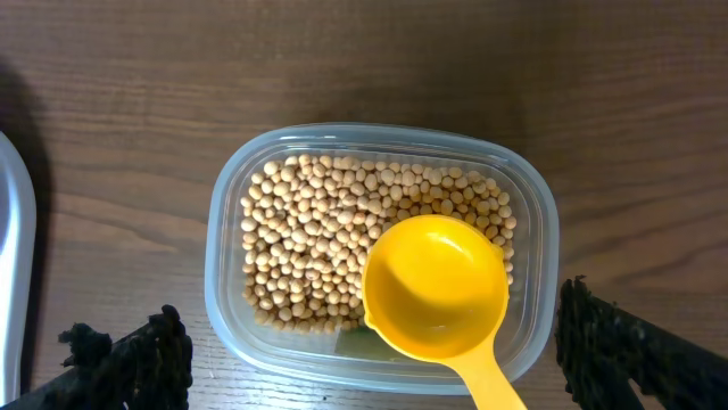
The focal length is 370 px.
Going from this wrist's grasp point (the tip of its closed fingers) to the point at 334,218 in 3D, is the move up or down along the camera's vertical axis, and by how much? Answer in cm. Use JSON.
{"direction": "up", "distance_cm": 2.7}

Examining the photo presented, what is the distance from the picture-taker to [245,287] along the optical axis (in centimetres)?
18.4

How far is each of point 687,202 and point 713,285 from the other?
0.054 m

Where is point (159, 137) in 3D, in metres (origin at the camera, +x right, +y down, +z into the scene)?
(-0.136, -0.044, 0.248)

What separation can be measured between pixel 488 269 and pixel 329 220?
0.081 m

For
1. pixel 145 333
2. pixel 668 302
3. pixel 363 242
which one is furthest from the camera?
pixel 668 302

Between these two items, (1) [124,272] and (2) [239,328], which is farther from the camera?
(1) [124,272]

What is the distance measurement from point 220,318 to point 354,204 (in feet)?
0.279

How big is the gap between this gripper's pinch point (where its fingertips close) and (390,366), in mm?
89

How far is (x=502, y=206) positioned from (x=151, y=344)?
0.159m

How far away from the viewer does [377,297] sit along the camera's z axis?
17.5cm

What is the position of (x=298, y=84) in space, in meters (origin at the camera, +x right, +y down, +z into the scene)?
(-0.041, -0.078, 0.244)

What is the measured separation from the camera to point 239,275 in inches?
7.21

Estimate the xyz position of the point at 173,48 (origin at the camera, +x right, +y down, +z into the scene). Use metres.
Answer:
(-0.127, -0.105, 0.249)

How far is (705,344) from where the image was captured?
0.756 ft

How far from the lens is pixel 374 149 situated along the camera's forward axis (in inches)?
7.11

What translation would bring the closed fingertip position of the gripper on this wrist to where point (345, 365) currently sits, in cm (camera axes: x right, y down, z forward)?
(-0.7, 4.2, 8.1)

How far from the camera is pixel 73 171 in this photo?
25.1 centimetres

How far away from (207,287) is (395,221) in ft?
0.324

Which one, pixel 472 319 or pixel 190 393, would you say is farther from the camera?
pixel 190 393

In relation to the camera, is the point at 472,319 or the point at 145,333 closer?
the point at 145,333

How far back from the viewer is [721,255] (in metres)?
0.231

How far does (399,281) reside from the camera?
177 mm

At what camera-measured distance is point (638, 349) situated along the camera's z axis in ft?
0.216

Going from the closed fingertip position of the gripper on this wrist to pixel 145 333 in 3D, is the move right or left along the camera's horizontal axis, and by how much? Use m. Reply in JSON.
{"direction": "left", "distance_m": 0.049}

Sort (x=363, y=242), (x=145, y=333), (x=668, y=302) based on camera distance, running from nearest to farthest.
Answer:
(x=145, y=333), (x=363, y=242), (x=668, y=302)

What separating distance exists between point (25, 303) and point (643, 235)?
401 mm
